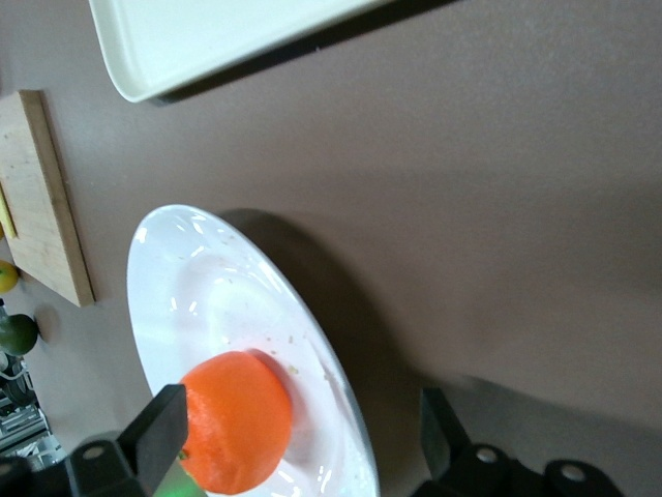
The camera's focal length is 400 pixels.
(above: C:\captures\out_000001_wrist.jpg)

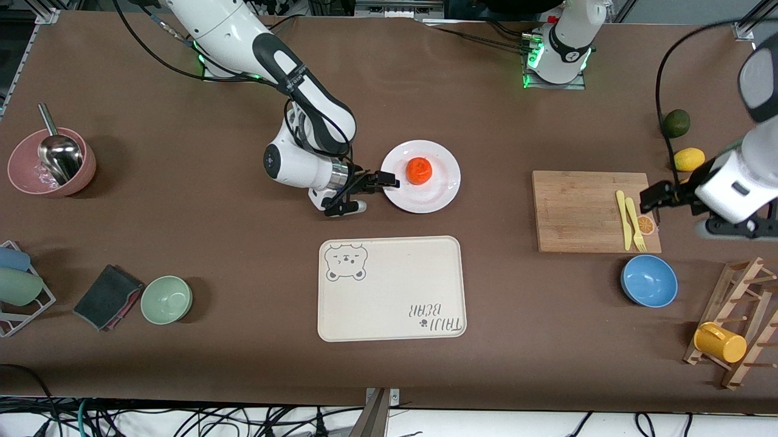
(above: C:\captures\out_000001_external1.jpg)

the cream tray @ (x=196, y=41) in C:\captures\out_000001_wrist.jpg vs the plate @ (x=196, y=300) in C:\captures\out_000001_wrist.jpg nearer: The cream tray
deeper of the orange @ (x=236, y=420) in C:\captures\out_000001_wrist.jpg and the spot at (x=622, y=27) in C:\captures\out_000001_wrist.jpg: The orange @ (x=236, y=420) in C:\captures\out_000001_wrist.jpg
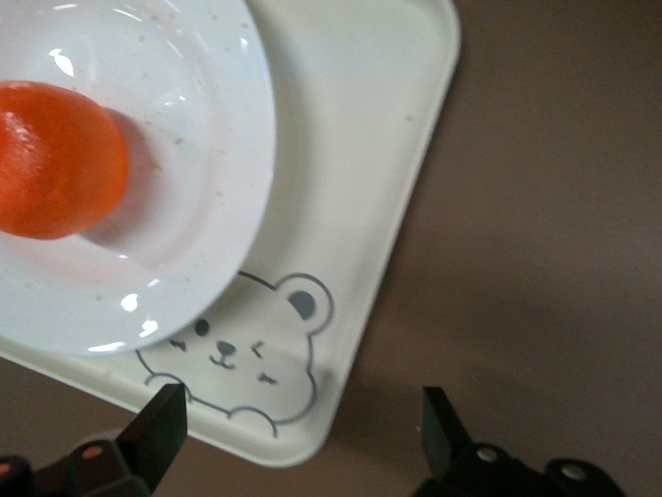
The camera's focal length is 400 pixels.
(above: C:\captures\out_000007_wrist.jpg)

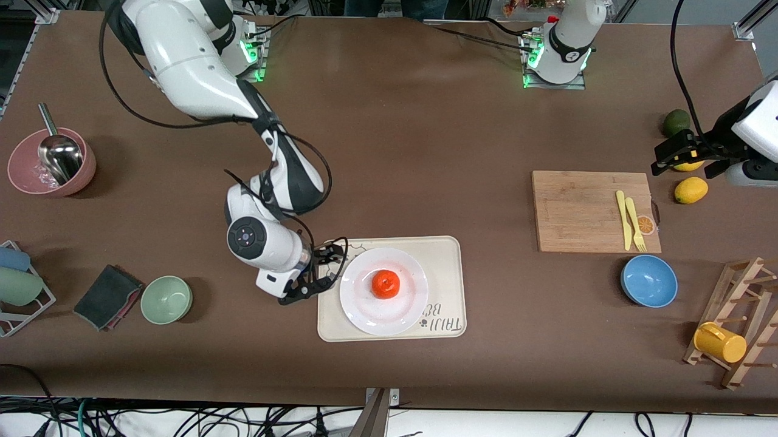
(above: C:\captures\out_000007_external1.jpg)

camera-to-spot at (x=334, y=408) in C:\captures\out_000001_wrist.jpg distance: 19.2 centimetres
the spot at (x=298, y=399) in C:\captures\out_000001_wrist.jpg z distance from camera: 21.0 centimetres
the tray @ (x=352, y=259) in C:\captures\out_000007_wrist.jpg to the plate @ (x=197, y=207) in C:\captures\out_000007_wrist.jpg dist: 8.9 centimetres
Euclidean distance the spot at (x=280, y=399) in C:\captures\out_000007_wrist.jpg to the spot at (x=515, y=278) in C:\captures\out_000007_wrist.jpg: 14.3 centimetres
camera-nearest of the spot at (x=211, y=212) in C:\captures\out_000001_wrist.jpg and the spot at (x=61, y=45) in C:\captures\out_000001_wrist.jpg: The spot at (x=211, y=212) in C:\captures\out_000001_wrist.jpg
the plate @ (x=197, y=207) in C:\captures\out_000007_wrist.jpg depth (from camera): 21.7 centimetres
